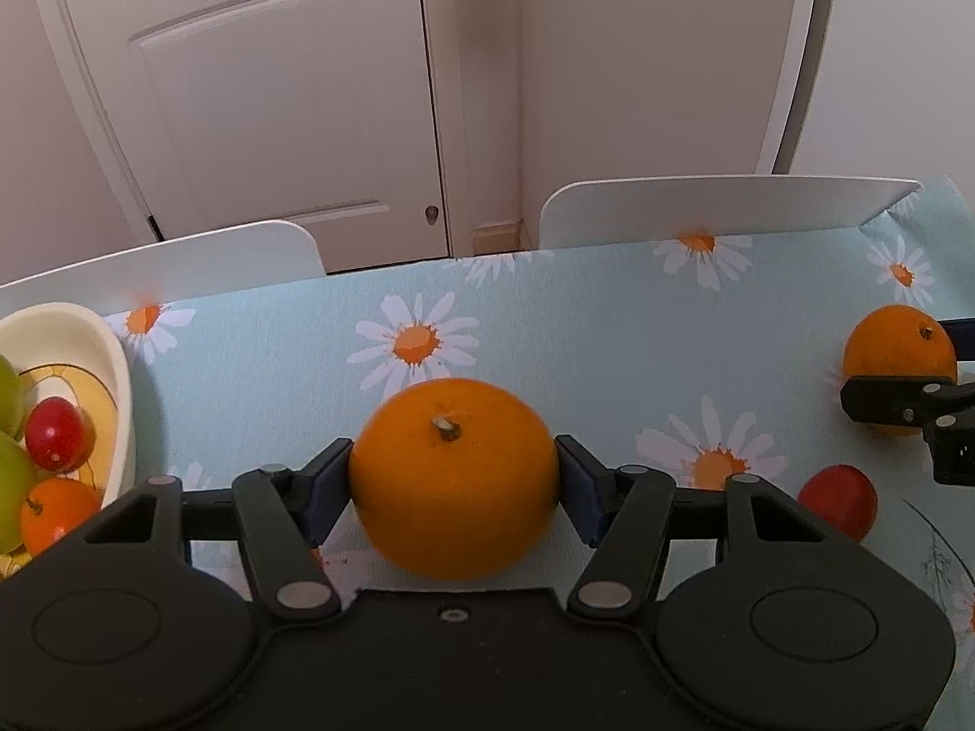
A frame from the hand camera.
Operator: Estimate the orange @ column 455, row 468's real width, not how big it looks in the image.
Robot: approximately 53 mm
